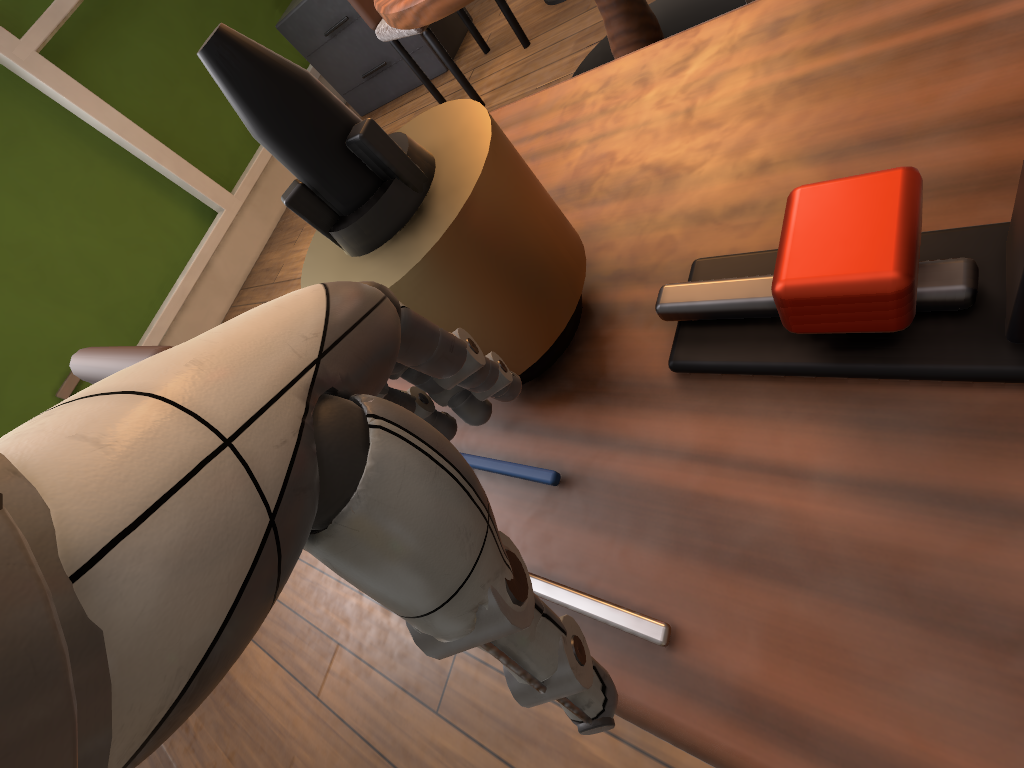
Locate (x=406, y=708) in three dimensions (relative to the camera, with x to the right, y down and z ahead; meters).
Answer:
(-0.270, 0.829, 1.266)

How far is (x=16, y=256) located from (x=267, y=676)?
2983 mm

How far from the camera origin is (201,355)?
0.243 feet

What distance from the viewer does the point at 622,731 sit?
0.97 meters

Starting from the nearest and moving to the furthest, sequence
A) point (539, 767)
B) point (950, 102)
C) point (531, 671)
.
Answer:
point (531, 671) < point (950, 102) < point (539, 767)

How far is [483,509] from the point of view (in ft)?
0.33

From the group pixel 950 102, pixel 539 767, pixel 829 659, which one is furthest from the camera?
pixel 539 767

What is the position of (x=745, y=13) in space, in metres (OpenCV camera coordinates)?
(0.214, -0.340, 0.454)

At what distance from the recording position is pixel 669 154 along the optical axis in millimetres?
430

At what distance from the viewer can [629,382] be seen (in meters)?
0.35

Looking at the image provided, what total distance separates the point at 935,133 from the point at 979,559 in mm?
253

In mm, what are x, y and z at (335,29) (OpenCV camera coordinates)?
(-1070, -2148, 3002)

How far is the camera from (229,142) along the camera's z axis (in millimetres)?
3725

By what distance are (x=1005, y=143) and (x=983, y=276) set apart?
9.8 centimetres

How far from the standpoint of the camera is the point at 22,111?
2.88 m

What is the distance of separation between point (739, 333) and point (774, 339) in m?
0.02

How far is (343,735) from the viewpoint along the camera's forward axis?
1.34m

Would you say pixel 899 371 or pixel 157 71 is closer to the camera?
pixel 899 371

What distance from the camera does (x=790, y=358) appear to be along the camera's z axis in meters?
0.28

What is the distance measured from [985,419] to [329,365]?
0.29 meters

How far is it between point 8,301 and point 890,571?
411.2cm

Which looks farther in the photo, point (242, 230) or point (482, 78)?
point (242, 230)

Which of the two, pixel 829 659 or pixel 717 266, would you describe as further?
pixel 717 266
